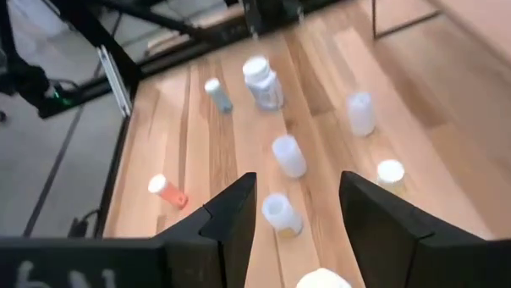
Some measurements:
Going to the white cap at 157,182 after the small whitish bottle at 263,84, would the gripper head left or right? Format: JSON
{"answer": "left"}
Would light from a torch held at the white cap at 157,182 have to travel left or right across the picture to reach the small whitish bottle at 263,84? Format: JSON
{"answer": "right"}
